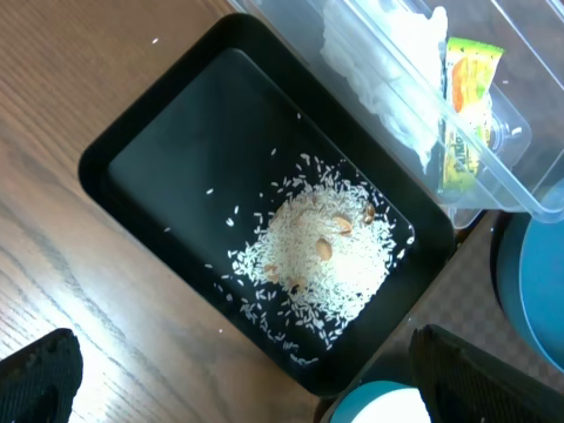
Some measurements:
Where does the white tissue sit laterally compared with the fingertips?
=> right 125 millimeters
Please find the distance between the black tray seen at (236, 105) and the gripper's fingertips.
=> 269 millimeters
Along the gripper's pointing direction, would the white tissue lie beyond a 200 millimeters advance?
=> yes
